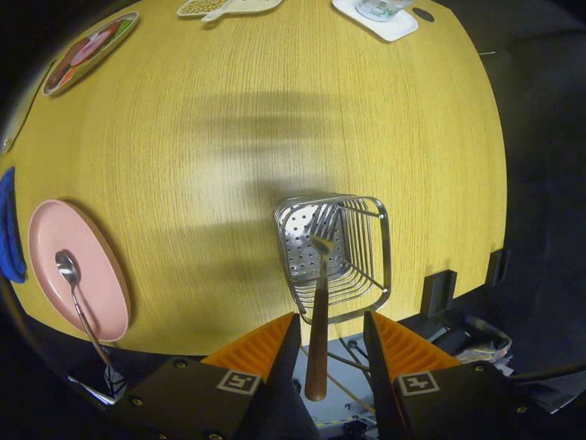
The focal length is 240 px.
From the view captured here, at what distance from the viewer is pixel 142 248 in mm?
229

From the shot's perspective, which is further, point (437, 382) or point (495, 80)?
point (495, 80)

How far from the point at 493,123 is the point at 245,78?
45.3cm

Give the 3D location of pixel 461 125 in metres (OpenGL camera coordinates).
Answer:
(0.264, 0.183, -0.288)

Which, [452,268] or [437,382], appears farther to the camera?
[452,268]

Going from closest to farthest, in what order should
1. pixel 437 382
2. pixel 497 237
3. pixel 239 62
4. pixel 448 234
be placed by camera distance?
pixel 437 382 → pixel 239 62 → pixel 448 234 → pixel 497 237

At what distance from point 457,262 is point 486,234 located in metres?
0.097

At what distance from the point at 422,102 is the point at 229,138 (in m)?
0.273

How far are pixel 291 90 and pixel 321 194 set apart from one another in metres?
0.145

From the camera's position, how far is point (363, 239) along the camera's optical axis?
25.5 centimetres

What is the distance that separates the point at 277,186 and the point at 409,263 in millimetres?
213

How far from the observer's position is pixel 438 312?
304 mm

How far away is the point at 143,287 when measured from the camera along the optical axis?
23.3 centimetres

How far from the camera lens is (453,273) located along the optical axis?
29.3 cm

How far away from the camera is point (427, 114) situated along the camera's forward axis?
0.896 ft

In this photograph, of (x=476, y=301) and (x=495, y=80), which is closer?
(x=495, y=80)

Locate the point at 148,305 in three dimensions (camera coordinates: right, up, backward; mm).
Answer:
(-186, -116, -236)

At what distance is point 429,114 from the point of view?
0.274 metres

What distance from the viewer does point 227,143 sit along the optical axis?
0.234m

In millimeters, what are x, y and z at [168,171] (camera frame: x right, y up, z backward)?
(-136, 58, -225)

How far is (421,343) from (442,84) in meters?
0.415

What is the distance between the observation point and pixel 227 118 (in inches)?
9.03

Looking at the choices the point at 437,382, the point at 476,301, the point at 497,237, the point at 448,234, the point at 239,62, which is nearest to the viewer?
the point at 437,382
